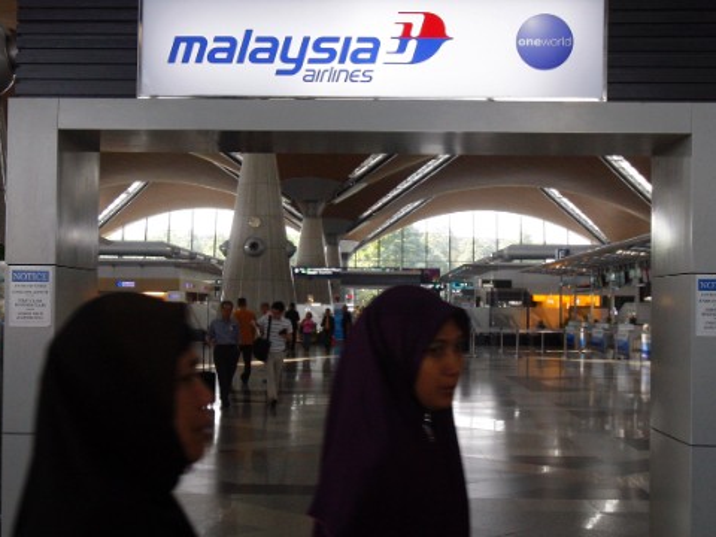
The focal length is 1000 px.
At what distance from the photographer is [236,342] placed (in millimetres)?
15196

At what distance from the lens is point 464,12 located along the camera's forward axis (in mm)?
6306

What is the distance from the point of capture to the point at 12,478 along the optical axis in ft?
21.1

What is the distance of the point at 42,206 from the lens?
6.42 meters

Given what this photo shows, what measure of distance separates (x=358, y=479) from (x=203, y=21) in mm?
4281

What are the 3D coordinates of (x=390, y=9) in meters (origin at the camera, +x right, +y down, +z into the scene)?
(0.20, -1.64, 6.33)

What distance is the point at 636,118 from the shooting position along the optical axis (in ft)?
20.5

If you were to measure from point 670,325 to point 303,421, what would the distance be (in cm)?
778

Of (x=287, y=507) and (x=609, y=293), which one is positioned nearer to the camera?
(x=287, y=507)

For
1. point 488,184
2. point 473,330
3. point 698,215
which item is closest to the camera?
point 698,215

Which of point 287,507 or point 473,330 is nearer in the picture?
point 287,507

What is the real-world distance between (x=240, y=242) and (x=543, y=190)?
1915 inches

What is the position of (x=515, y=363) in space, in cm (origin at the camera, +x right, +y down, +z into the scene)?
(460, 277, 2917)

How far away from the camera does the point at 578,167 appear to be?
181 ft

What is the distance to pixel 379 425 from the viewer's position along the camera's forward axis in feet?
9.21

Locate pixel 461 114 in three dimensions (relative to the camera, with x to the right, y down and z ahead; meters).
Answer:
(0.66, -0.98, 6.33)

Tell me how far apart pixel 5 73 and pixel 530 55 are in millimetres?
4397

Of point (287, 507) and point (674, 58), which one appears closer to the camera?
point (674, 58)

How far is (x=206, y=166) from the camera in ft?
176

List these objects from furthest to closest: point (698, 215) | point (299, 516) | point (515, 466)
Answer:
point (515, 466) > point (299, 516) > point (698, 215)

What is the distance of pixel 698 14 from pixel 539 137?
4.04 ft

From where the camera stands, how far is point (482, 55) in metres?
6.31

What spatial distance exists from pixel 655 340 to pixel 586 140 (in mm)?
1515
